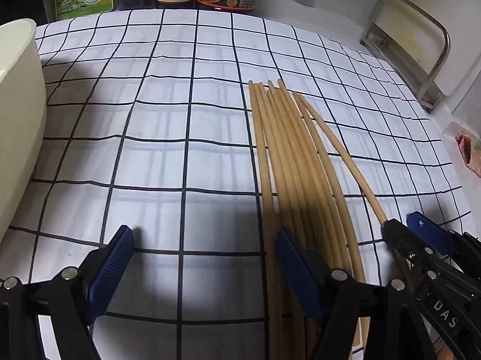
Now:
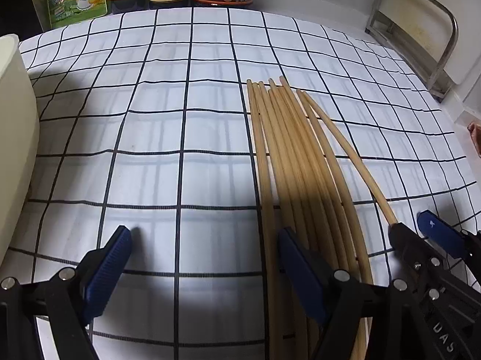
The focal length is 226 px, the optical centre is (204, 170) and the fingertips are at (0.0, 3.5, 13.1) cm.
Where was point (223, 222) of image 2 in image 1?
[224, 204]
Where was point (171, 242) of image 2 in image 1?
[175, 222]
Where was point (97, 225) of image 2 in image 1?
[104, 205]
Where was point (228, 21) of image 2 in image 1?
[231, 25]
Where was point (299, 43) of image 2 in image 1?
[297, 50]
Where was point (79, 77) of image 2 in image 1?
[87, 67]
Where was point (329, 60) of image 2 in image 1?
[324, 68]
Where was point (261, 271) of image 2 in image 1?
[260, 252]
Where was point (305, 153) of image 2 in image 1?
[300, 149]
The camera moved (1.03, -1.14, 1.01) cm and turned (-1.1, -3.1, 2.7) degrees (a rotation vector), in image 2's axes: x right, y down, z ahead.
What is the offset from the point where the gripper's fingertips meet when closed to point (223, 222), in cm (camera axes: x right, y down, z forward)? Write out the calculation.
In image 1: (224, 204)
Lens distortion: small
Without the rotation = (224, 204) rotated by (1.1, 3.1, -2.7) degrees = (238, 199)
Parallax in y = 199 - 222 = -23 px
Pixels from centre = 199 - 170 = 29 px
Depth = (focal length × move down - pixels from centre × move ahead) / parallax = (226 × (-1.14) - 29 × 1.01) / (-23) = (-257.64 - 29.29) / (-23) = -286.93 / (-23) = 12.5 cm
Right of the camera = (x - centre x) × depth / focal length = (223 - 204) × 12.5 / 226 = 1.1 cm
Down from the camera = (y - centre y) × depth / focal length = (222 - 170) × 12.5 / 226 = 2.9 cm
From the fingertips = (right, down, depth) - fingertips = (1.1, 2.9, 12.5) - (0.0, 3.5, 13.1) = (1.1, -0.6, -0.6) cm
Between the fingers? yes
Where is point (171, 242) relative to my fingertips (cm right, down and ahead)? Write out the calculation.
In image 1: (175, 222)
Lens distortion: small
Without the rotation = (175, 222) rotated by (1.1, 3.1, -2.7) degrees = (190, 218)
Parallax in y = 218 - 242 = -24 px
Pixels from centre = 218 - 170 = 48 px
Depth = (focal length × move down - pixels from centre × move ahead) / parallax = (226 × (-1.14) - 48 × 1.01) / (-24) = (-257.64 - 48.48) / (-24) = -306.12 / (-24) = 12.8 cm
Right of the camera ≈ -2.0 cm
Down from the camera ≈ 4.2 cm
From the fingertips = (right, down, depth) - fingertips = (-2.0, 4.2, 12.8) - (0.0, 3.5, 13.1) = (-2.0, 0.7, -0.3) cm
Between the fingers? yes
